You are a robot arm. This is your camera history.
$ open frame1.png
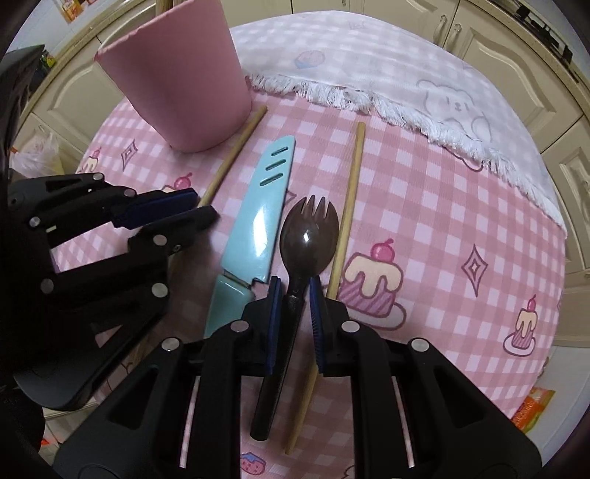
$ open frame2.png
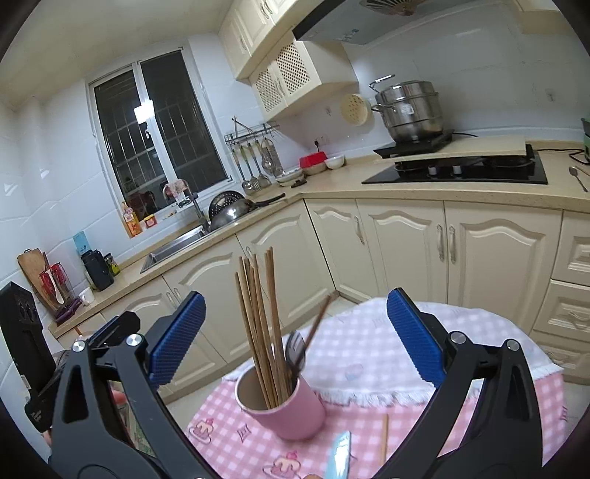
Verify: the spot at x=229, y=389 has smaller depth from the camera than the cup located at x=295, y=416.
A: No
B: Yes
A
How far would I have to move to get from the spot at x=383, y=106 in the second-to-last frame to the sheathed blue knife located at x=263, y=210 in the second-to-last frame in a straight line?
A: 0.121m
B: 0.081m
A
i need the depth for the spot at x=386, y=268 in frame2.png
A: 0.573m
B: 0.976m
B
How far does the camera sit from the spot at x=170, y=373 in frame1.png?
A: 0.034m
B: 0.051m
B
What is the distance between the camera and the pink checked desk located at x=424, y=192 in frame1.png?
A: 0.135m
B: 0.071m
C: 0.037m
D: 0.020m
A
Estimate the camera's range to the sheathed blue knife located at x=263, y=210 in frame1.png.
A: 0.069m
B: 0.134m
B
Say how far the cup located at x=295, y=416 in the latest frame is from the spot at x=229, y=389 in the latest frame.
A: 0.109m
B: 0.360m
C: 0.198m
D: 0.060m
C
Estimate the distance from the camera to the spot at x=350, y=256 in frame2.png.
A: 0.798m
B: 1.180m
B
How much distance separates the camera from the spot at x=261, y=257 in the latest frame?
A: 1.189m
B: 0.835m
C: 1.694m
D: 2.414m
A
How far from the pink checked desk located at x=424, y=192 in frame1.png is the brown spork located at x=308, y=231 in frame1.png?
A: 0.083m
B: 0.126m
A
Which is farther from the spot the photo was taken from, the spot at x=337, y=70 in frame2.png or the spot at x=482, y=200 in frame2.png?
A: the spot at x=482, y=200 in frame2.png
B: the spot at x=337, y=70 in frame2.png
B
